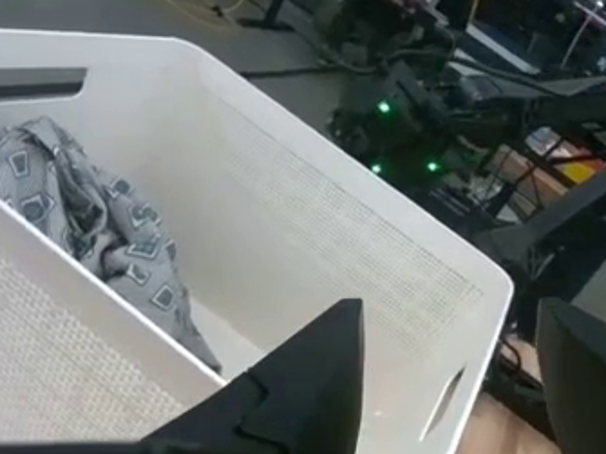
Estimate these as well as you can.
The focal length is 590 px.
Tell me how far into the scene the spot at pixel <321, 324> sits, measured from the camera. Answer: 94 mm
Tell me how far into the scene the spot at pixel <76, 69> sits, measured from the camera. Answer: 475 mm
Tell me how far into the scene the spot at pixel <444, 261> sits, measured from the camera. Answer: 493 mm
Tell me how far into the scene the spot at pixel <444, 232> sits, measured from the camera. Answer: 489 mm
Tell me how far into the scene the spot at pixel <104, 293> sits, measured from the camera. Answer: 267 mm
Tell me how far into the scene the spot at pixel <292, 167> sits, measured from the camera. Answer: 539 mm
